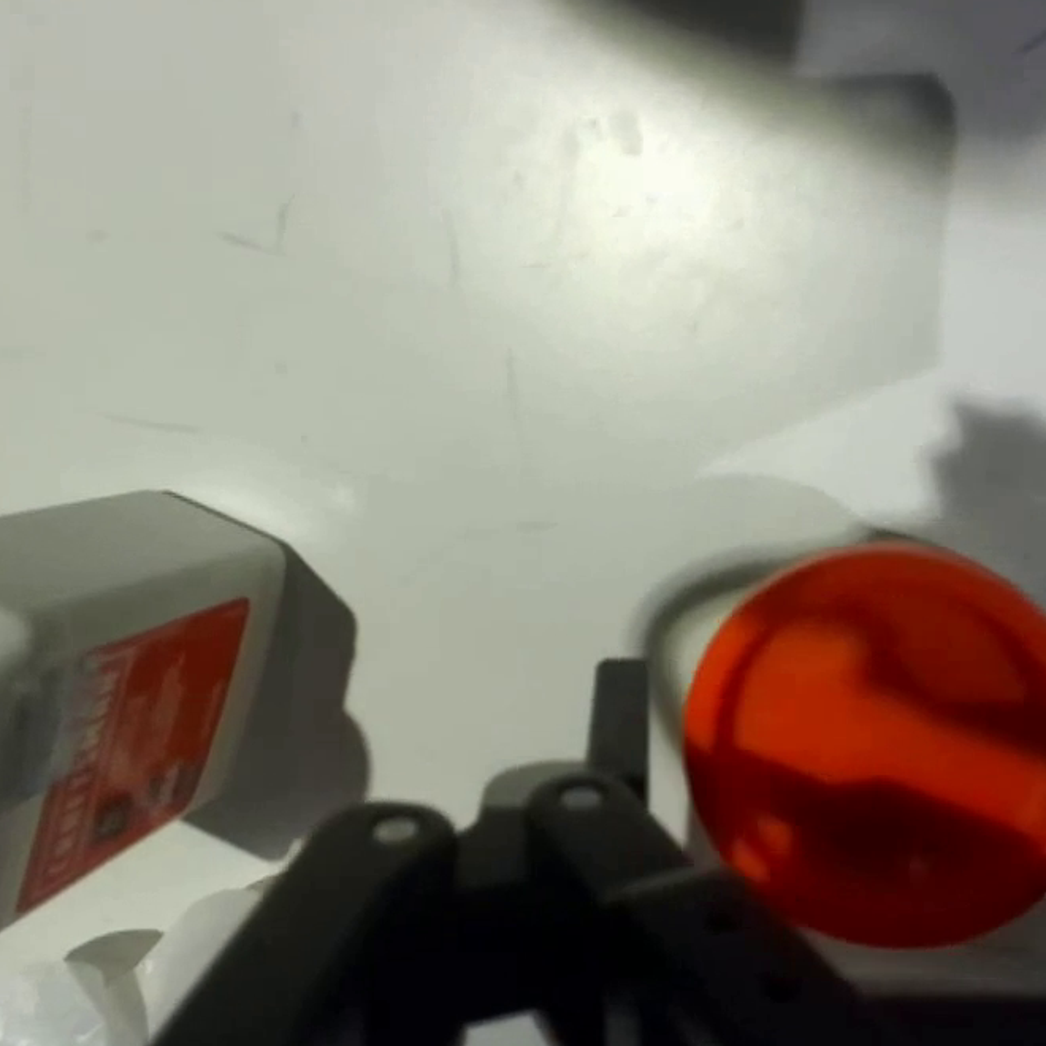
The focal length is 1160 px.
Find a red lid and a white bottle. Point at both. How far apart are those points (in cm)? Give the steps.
Red lid: pixel (899, 752), depth: about 14.4 cm
White bottle: pixel (56, 685), depth: about 15.8 cm
Difference across the image: about 11.2 cm
Depth difference = 15.8 - 14.4 = 1.4 cm
Total distance = sqrt(difference across the image^2 + depth difference^2) = sqrt(11.2^2 + 1.4^2) = 11.3 cm
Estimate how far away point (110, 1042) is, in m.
0.201
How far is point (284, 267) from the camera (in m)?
0.206
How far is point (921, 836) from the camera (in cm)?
14.3
